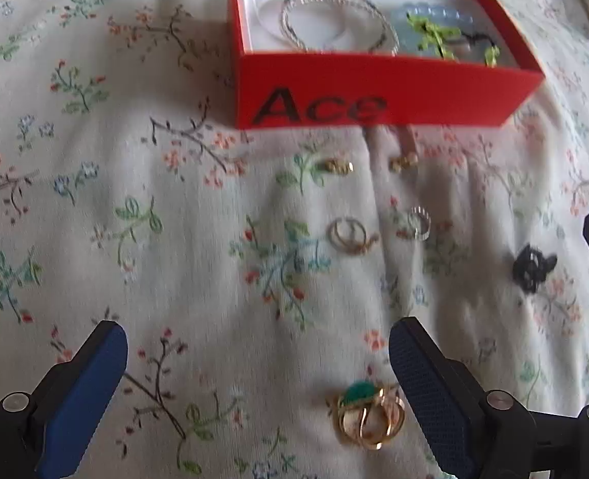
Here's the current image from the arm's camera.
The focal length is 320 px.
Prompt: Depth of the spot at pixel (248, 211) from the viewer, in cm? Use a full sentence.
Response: In this image, the depth of the spot at pixel (248, 211) is roughly 17.5 cm.

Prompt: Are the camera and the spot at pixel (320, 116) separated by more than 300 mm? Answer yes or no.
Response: No.

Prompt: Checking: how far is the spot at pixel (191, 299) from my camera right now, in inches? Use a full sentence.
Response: The distance between the lens and the spot at pixel (191, 299) is 6.1 in.

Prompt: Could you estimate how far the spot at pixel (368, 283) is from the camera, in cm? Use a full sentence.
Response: The distance from the camera to the spot at pixel (368, 283) is 17.4 cm.

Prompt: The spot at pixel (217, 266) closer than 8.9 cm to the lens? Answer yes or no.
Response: No.

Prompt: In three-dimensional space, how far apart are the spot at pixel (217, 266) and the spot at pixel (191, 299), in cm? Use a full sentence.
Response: Taking depth into account, the spot at pixel (217, 266) and the spot at pixel (191, 299) are 1.9 cm apart.

